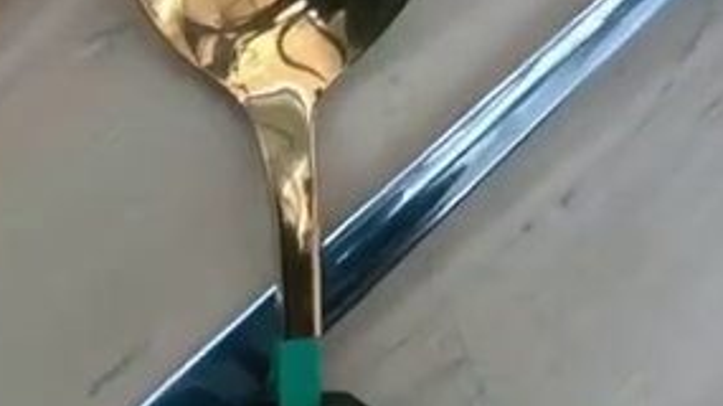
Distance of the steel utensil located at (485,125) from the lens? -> Depth: 93 millimetres.
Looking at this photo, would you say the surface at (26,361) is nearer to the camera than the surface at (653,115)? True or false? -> true
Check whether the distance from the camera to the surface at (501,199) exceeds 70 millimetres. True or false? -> true
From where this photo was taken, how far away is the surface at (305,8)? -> 85 millimetres from the camera.
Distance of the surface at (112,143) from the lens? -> The surface at (112,143) sits about 80 millimetres away.
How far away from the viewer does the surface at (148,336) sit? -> It's 83 millimetres away.
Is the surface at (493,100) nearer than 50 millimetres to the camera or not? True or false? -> false
